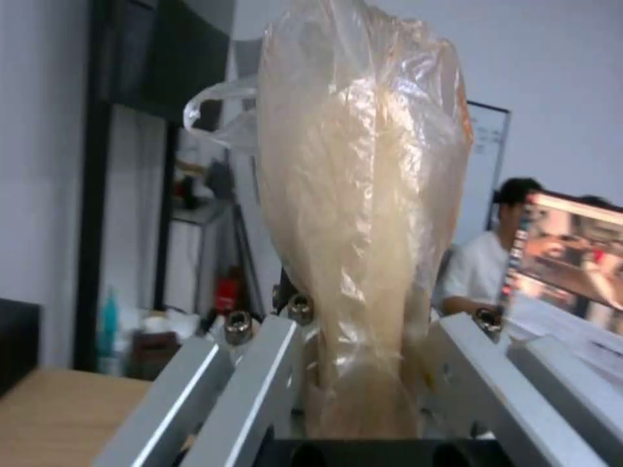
- the point at column 566, row 119 distance to camera (centimetres): 272
- the point at column 491, row 260 range from camera (centimetres): 173
- viewer distance to the point at column 233, row 280 (centimetres): 264
- dist the point at column 141, row 234 to the point at column 505, row 140 (centimetres): 279
- the point at column 477, row 222 z-depth (centimetres): 276
